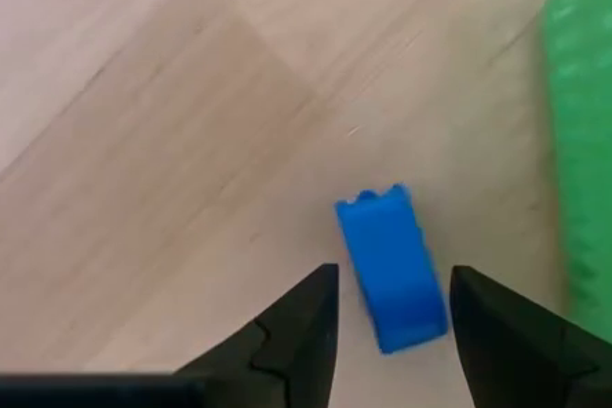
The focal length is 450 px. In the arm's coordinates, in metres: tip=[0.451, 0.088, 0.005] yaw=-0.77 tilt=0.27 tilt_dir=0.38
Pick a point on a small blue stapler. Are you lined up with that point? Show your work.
Small blue stapler: pixel (392, 272)
Going straight down, the gripper lands at: (401, 288)
Gap right in the picture ≈ -0.003 m
Gap up in the picture ≈ 0.005 m
Picture right, in the arm's axes = (cos(yaw), sin(yaw)) = (cos(-0.77), sin(-0.77)) = (0.718, -0.696)
Picture up, in the arm's axes = (-sin(yaw), cos(yaw)) = (0.696, 0.718)
Move = gap right * picture right + gap up * picture up = -0.003 * (0.718, -0.696) + 0.005 * (0.696, 0.718) = (0.001, 0.006) m
New position = tip + move = (0.451, 0.088) + (0.001, 0.006) = (0.452, 0.094) m
Distance to move = sqrt(0.001^2 + 0.006^2) = 0.006 m
Lined up (within 0.02 m)? 0.006 < 0.02, so yes
